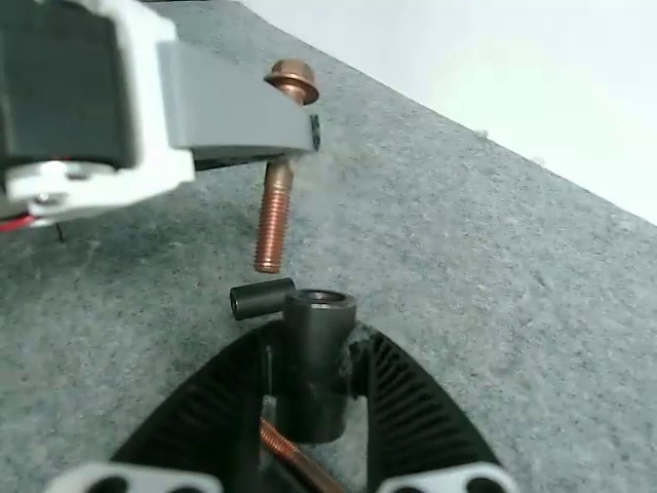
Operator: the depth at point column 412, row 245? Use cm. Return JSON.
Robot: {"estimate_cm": 31.6}
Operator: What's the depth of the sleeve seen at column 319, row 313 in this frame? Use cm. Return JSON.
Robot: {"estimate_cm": 11.7}
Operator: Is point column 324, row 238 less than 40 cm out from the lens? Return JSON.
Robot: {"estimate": true}
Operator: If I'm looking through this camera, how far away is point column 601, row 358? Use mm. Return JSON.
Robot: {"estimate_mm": 269}
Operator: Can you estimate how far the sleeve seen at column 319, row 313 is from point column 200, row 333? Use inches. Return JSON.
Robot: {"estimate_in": 5.3}
